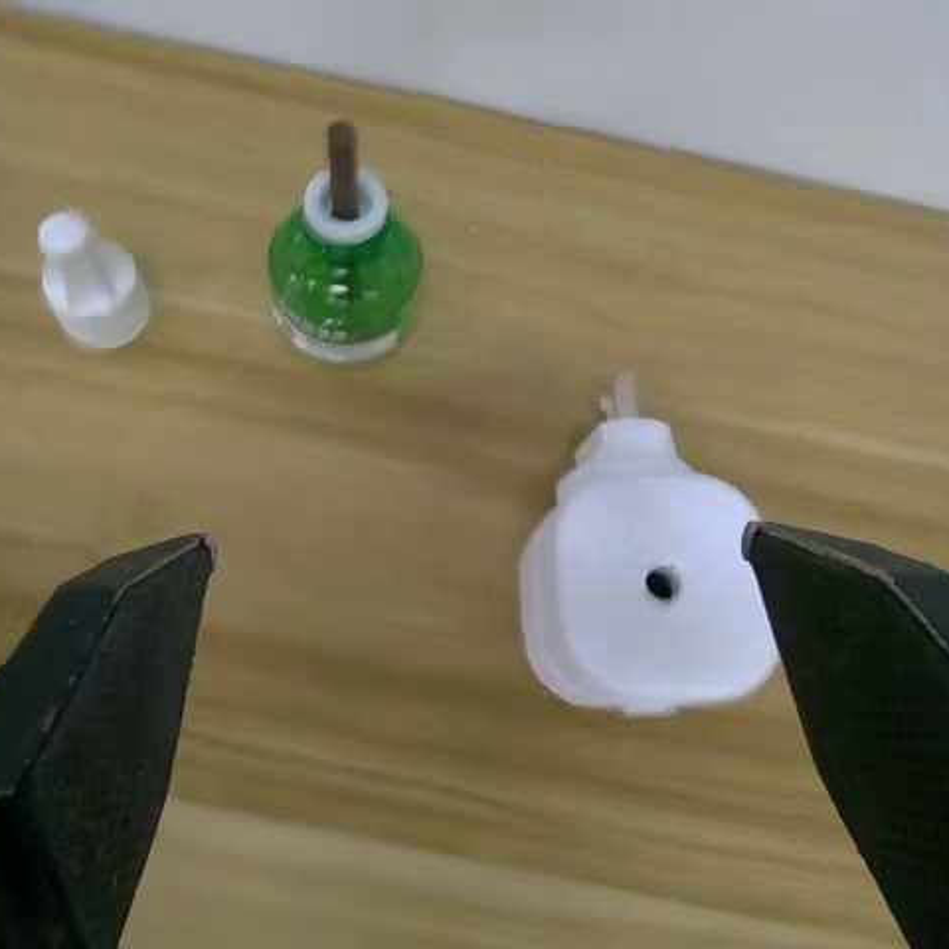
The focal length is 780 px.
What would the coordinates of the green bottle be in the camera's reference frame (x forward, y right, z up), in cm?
(19.9, -1.9, 5.4)
